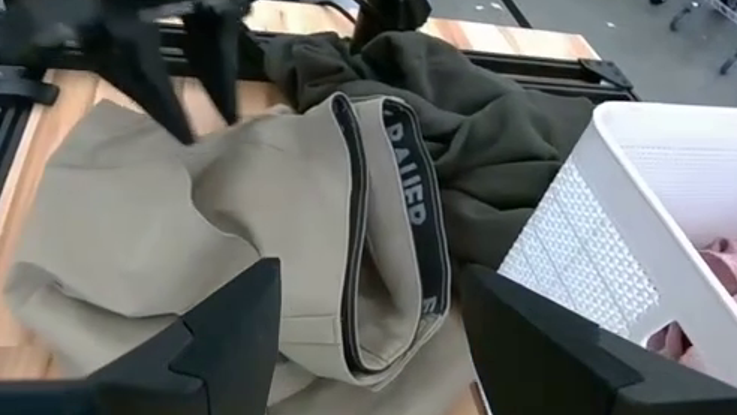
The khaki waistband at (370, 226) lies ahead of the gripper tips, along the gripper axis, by 0.20 metres.
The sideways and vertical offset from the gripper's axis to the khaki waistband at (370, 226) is 0.02 metres to the right and 0.07 metres down.
